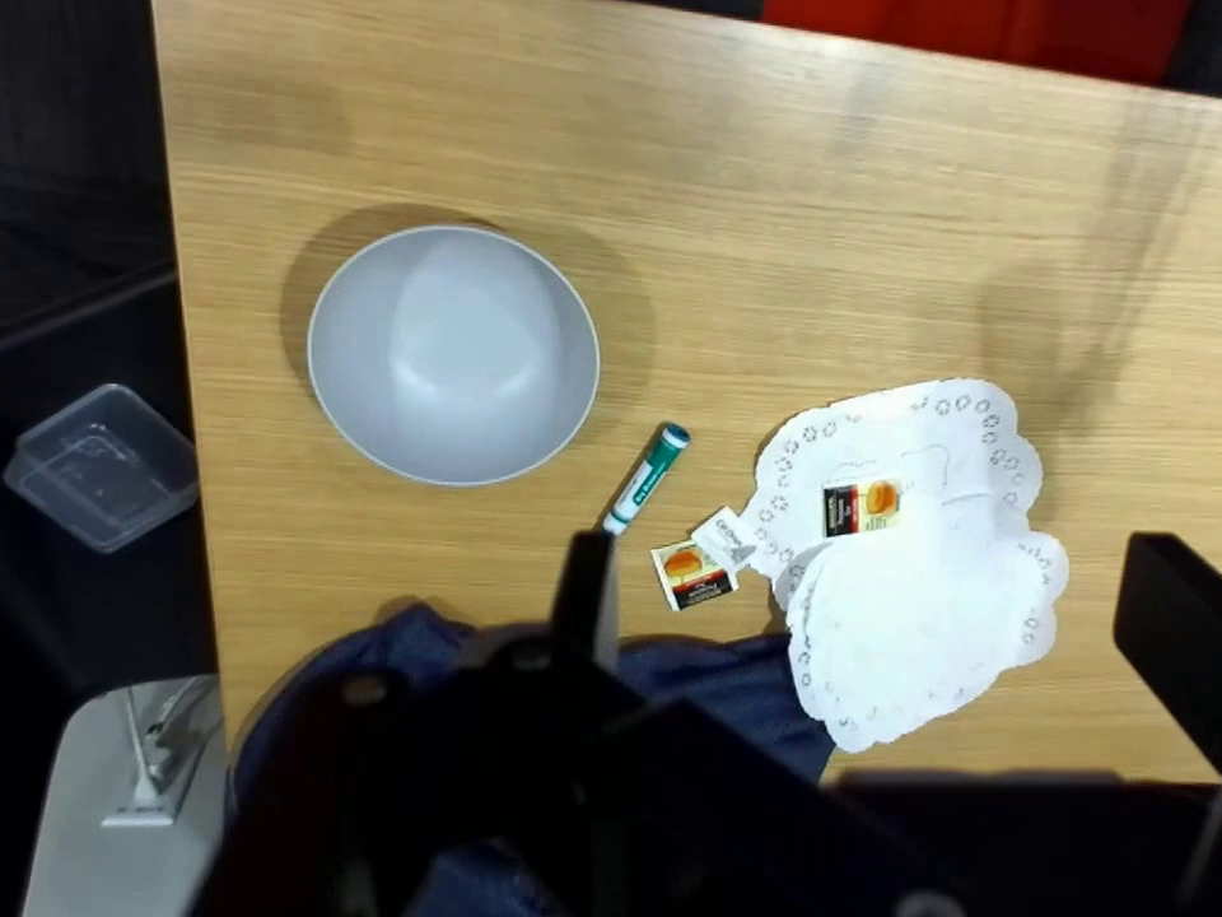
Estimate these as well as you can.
### For my lab report, what is the width of the grey bowl?
That'd be about 17.0 centimetres.

### need distance the dry-erase marker at pixel (667, 447) to the grey bowl at pixel (453, 339)
It's about 16.5 centimetres.

### Checking: how far is the grey bowl from my camera right now?
Estimated at 61.6 centimetres.

